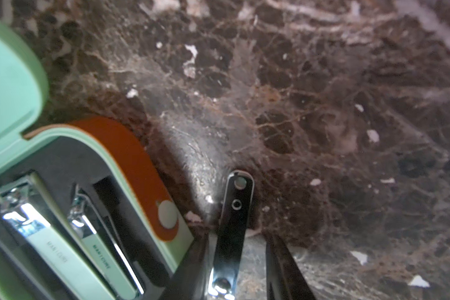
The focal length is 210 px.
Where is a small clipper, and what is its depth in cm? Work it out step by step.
Position in the image: (87, 222)
Edges: (87, 252), (113, 237)
Size in the image = sqrt((113 - 87)^2 + (252 - 237)^2) = 30 px
Real size: about 1.5 cm
Distance = focal length * real size / size in the image = 210 * 1.5 / 30 = 10.5 cm
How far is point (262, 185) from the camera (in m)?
0.10
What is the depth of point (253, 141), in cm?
9.2
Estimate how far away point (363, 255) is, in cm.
9.7
